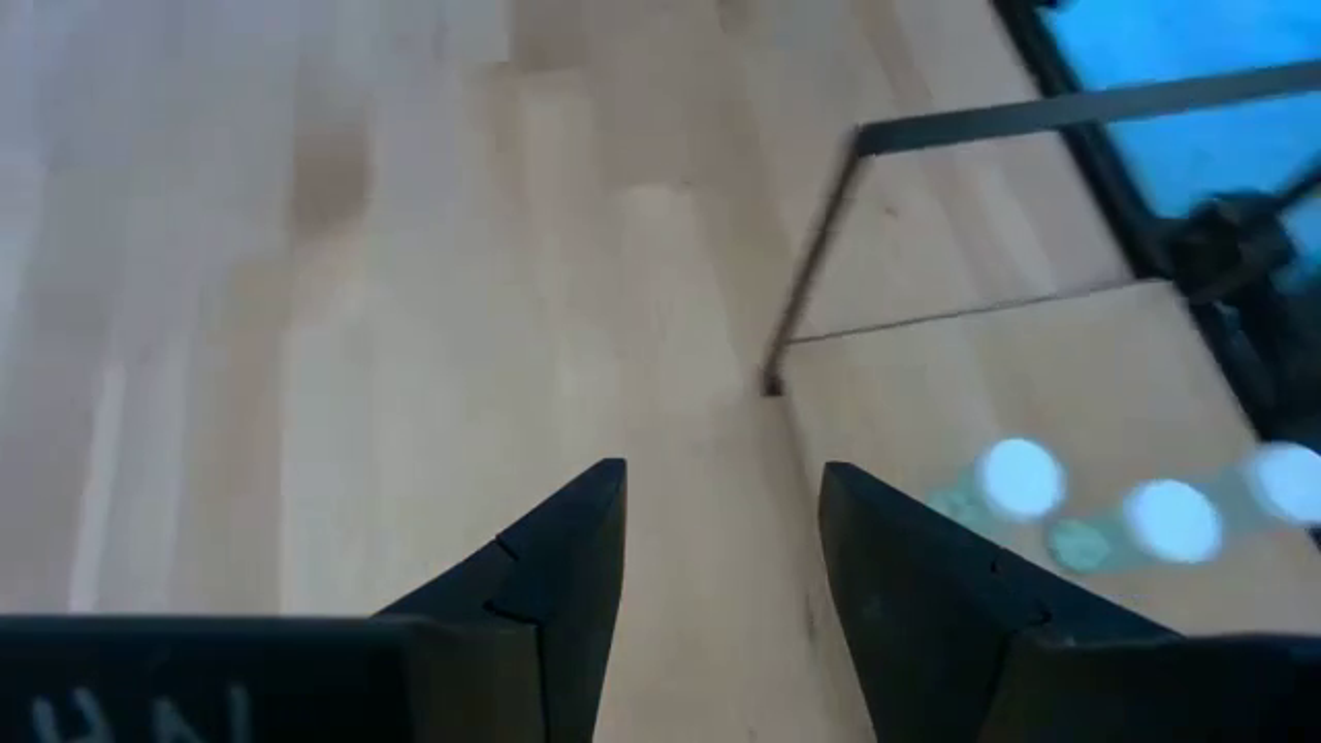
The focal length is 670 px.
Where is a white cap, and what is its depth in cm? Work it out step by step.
Position in the image: (1020, 473)
Edges: (997, 443), (1043, 513)
Size in pixels = √((1043 − 997)² + (513 − 443)²) = 84 px
True size ≈ 2.7 cm
Depth = focal length × true size / size in pixels = 670 × 2.7 / 84 = 21.5 cm
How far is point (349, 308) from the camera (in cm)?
36.3
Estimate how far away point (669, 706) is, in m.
0.291
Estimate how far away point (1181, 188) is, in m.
0.399
